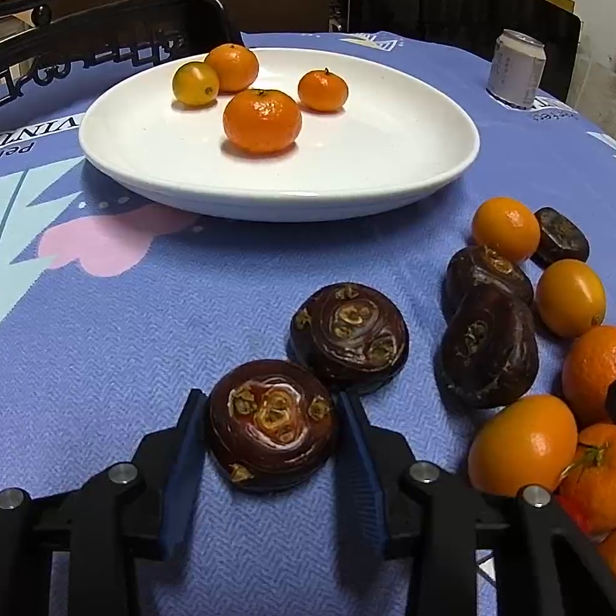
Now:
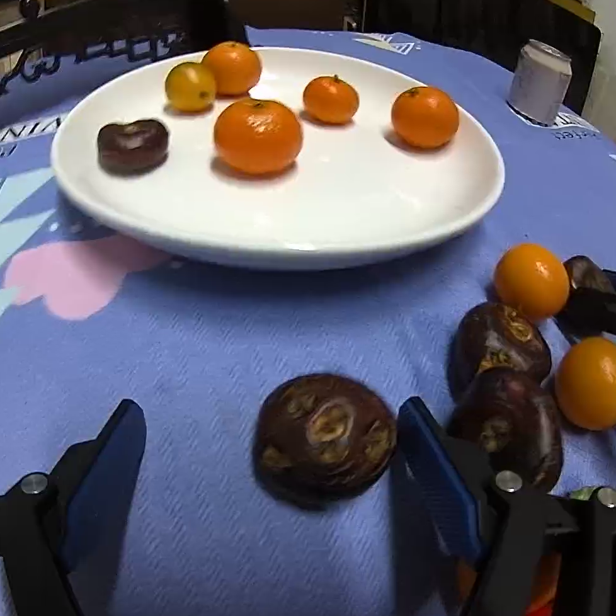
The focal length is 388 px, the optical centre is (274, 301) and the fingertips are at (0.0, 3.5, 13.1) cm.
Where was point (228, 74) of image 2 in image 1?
[229, 72]
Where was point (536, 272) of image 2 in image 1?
[509, 220]
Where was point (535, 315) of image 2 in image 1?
[513, 255]
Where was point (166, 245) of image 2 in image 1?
[190, 204]
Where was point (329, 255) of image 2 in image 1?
[331, 201]
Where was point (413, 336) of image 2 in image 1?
[408, 275]
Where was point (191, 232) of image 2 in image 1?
[212, 188]
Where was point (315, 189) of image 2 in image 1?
[315, 159]
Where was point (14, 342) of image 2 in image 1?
[52, 297]
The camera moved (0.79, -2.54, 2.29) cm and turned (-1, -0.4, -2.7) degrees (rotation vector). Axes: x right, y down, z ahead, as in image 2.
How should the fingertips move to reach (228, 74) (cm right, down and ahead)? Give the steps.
Match in image 1: (229, 72)
Lens distortion: too large to triangulate
Depth by eye ~ 24.3 cm
Right of the camera ~ -3.3 cm
Down from the camera ~ -16.3 cm
Offset = (right, down, depth) - fingertips = (-3.3, -16.3, 24.3) - (0.0, 3.5, 13.1) = (-3.3, -19.8, 11.2) cm
Is that point where the fingertips would close? no
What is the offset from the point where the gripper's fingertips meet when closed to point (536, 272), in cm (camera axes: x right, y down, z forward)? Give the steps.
Match in image 1: (509, 220)
Lens distortion: too large to triangulate
Depth by eye ~ 13.5 cm
Right of the camera ~ 10.9 cm
Down from the camera ~ -1.2 cm
Offset = (right, down, depth) - fingertips = (10.9, -1.2, 13.5) - (0.0, 3.5, 13.1) = (10.9, -4.7, 0.4) cm
Is that point where the fingertips would close? no
